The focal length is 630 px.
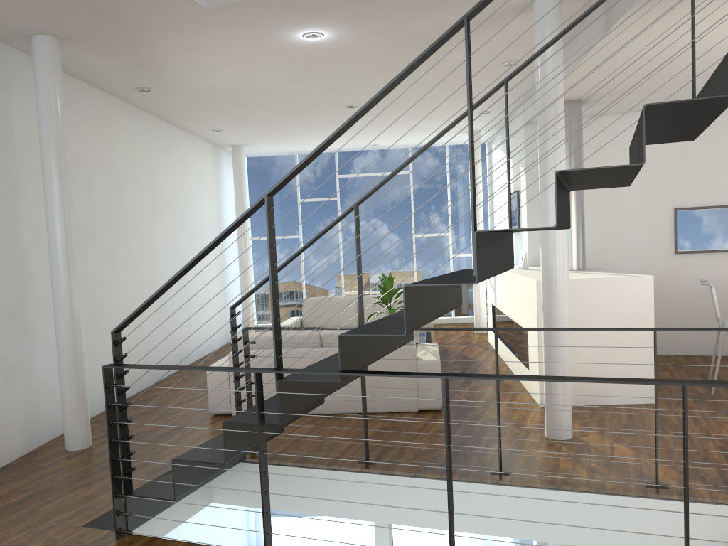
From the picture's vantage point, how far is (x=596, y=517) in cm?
282

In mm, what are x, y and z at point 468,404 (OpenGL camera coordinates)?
(720, -793, -4358)

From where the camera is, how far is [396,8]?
343cm

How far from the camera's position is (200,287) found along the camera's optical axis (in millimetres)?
6860

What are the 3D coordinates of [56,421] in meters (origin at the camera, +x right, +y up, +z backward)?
(-1.97, -0.85, -4.04)

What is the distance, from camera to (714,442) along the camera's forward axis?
334 cm

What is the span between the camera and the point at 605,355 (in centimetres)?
415

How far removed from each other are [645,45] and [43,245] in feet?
12.6

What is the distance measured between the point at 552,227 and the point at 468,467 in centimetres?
165

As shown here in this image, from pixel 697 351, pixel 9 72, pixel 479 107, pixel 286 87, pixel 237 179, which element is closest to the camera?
pixel 9 72

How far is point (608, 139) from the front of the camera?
5.74 metres

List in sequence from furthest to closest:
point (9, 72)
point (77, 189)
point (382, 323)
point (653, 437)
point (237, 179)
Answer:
point (237, 179), point (77, 189), point (9, 72), point (653, 437), point (382, 323)

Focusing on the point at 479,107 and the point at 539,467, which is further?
the point at 479,107

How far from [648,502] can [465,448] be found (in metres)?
0.98

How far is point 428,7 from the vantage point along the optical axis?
3427 mm

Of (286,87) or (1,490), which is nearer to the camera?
(1,490)

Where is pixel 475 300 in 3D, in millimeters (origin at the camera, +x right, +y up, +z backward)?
(1338, -131, -7581)

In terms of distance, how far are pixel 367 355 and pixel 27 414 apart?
2447mm

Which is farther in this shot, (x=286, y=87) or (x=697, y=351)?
(x=697, y=351)

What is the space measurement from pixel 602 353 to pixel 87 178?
12.5ft

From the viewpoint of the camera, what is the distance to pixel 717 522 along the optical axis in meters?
2.65

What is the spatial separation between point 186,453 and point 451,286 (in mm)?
1306

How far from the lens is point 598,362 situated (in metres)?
4.16
